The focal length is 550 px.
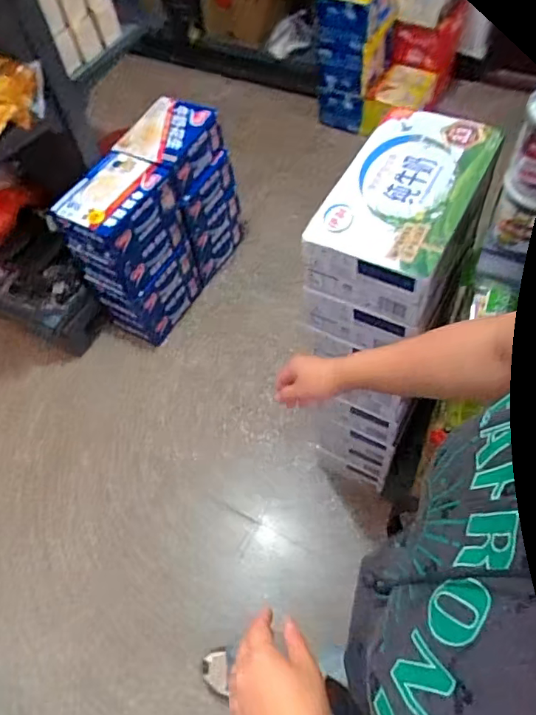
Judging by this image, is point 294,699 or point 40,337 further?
point 40,337

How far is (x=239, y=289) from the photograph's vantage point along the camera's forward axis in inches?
73.94

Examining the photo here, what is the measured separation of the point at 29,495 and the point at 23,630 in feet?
1.20

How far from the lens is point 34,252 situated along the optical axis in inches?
62.79

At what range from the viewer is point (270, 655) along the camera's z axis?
442 mm

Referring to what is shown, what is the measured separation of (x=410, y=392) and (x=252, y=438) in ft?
3.24

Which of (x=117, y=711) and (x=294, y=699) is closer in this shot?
(x=294, y=699)

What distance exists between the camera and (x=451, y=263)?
2.441 feet

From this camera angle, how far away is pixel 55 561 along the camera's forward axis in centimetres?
148.9

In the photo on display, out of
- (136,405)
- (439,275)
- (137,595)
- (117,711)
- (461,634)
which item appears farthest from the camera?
(136,405)

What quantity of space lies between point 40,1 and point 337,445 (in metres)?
1.28

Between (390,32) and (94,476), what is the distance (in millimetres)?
1935

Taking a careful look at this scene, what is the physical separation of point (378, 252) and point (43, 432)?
1.26 m

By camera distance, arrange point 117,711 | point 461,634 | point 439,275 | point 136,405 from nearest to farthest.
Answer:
1. point 461,634
2. point 439,275
3. point 117,711
4. point 136,405

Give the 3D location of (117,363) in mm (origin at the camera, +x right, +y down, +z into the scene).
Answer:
(-476, 18, 1731)

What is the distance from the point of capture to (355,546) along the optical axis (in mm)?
1397

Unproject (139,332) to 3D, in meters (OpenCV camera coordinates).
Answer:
(-0.414, -0.080, 1.765)

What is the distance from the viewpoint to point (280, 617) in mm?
1321

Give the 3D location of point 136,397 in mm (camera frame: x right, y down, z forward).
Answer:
(-407, 123, 1695)

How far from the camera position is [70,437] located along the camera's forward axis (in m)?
1.63

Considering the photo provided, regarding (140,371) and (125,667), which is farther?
(140,371)

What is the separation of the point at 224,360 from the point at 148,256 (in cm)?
40.7

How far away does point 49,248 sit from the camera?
62.12 inches
